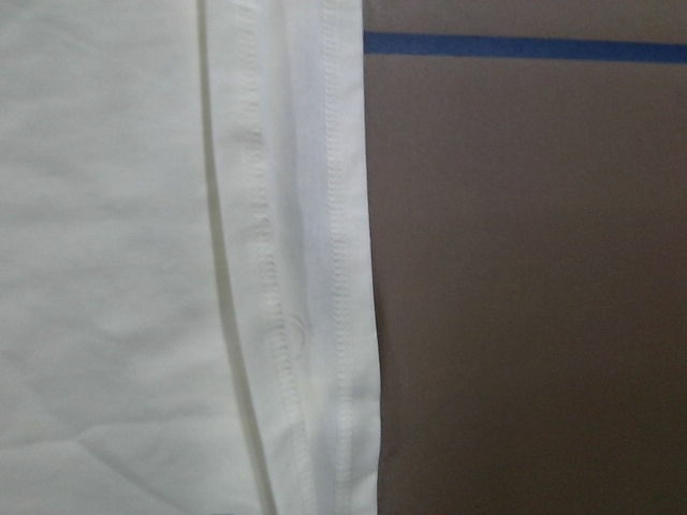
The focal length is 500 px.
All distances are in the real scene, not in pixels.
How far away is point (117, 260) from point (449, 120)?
0.156 metres

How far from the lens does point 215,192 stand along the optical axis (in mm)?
203

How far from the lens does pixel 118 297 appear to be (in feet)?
0.649

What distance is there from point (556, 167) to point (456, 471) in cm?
14.9

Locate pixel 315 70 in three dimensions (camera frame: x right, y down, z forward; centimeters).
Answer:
(-1.3, -8.0, 21.4)

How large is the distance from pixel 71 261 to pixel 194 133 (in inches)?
2.75

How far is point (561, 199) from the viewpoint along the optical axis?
23.8 centimetres

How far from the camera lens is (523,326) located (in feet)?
0.761

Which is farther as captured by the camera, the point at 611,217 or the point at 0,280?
the point at 611,217

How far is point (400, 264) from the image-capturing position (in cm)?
22.3

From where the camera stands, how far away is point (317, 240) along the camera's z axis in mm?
212

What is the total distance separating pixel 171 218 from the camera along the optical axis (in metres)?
0.200

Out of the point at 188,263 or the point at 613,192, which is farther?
the point at 613,192

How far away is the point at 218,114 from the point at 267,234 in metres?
0.053

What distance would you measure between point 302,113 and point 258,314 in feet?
0.288

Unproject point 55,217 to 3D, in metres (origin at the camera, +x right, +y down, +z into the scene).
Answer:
(-0.113, -0.015, 0.193)

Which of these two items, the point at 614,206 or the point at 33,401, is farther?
the point at 614,206

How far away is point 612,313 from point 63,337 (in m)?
0.244

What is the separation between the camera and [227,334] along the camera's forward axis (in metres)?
0.206

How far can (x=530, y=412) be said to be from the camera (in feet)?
0.758

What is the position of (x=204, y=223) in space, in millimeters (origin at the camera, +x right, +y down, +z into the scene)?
(-57, -13, 202)
